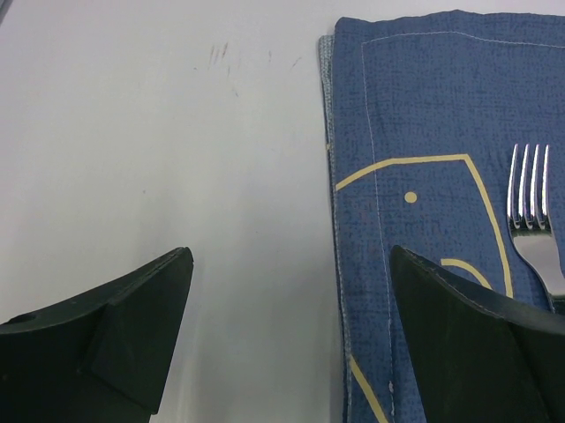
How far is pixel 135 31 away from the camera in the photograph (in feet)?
0.810

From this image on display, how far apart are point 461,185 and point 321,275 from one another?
9.5cm

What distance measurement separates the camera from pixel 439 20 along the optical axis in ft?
0.786

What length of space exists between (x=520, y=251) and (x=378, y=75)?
0.135 meters

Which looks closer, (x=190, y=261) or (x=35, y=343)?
(x=35, y=343)

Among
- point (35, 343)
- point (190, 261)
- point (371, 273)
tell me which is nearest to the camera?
point (35, 343)

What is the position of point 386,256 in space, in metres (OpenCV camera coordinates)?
(0.052, 0.023, 0.180)

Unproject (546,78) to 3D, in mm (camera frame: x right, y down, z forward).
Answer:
(170, -88, 224)

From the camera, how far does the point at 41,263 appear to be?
0.181 metres

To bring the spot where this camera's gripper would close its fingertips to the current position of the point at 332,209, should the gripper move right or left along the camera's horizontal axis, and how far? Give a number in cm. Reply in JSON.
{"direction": "right", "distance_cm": 2.4}

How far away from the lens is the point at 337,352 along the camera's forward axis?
16.5 centimetres

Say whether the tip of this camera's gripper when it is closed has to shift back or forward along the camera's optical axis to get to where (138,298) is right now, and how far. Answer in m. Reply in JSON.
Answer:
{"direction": "back", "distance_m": 0.049}

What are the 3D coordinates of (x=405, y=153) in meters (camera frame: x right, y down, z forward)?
(0.069, -0.034, 0.202)

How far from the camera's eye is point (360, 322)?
16.2cm

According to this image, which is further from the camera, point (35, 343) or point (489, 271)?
point (489, 271)

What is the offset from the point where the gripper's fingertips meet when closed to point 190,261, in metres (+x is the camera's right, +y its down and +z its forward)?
(-0.044, 0.003, 0.002)

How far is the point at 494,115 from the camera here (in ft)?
0.698

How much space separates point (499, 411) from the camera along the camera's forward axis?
0.074 meters

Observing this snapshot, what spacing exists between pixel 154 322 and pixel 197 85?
0.168m

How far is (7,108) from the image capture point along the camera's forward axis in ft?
0.724

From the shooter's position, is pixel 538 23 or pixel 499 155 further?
pixel 538 23

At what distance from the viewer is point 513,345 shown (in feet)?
0.218

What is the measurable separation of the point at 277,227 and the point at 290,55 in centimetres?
12.7

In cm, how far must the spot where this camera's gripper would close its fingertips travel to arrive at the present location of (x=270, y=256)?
3.5

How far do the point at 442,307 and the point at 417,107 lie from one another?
0.154 meters

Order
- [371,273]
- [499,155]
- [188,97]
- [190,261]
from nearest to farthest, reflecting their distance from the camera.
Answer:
[190,261] → [371,273] → [499,155] → [188,97]

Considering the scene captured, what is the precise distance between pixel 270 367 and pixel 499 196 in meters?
0.154
